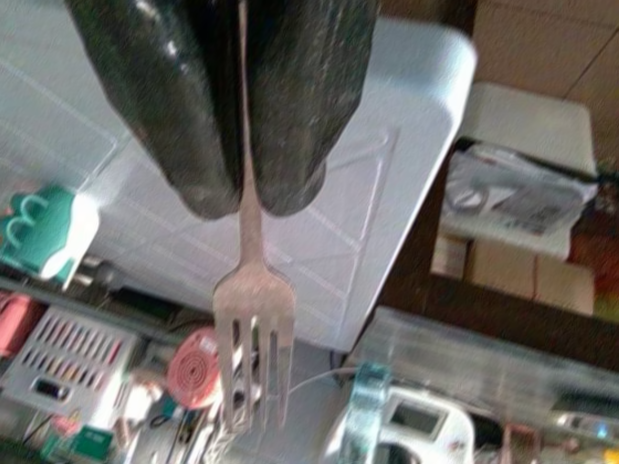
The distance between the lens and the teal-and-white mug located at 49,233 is 46.9cm.
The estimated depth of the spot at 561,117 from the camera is 106.1cm.
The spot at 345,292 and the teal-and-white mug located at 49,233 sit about 33.8cm from each other.
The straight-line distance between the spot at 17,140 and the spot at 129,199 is 11.6cm.
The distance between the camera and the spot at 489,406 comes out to 94.5cm.
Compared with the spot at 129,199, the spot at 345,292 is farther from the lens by 7.1cm.
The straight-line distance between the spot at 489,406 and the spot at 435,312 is 46.3cm.
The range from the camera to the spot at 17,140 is 41.6cm.
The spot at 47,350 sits 90.3cm from the camera.
